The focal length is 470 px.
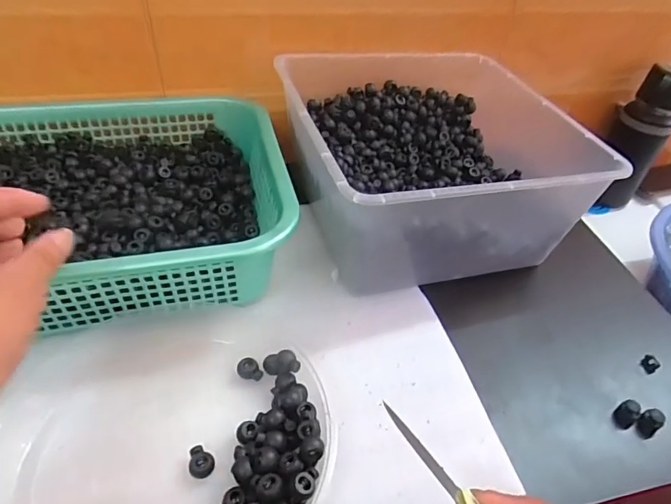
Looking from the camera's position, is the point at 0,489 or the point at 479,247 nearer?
the point at 0,489

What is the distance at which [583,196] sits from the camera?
1.523ft

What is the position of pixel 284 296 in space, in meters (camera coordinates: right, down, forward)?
(-0.051, 0.045, 0.480)

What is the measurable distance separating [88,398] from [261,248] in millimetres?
187

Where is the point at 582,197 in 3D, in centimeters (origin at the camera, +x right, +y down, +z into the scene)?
(24.9, -5.5, 46.6)

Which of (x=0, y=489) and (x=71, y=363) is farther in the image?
(x=71, y=363)

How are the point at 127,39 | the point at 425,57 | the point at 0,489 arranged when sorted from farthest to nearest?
the point at 425,57, the point at 127,39, the point at 0,489

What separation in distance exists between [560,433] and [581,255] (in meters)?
0.25

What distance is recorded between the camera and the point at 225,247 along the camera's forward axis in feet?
1.27

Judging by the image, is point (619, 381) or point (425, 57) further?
point (425, 57)

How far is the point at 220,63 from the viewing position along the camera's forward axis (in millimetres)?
617

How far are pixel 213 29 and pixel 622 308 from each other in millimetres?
571

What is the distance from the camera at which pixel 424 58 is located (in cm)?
59.7

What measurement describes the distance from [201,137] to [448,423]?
1.429 feet

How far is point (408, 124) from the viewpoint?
61.0 cm

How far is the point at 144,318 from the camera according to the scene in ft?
1.47

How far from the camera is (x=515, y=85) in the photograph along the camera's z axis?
22.29 inches

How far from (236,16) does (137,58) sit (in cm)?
13.2

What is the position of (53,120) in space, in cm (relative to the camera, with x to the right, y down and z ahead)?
(-31.9, -14.9, 55.1)

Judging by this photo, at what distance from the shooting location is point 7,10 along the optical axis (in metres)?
0.48

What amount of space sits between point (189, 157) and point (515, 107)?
399 mm

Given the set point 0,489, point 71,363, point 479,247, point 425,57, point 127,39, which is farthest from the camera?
point 425,57

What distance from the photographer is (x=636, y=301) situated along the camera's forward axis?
1.659 ft
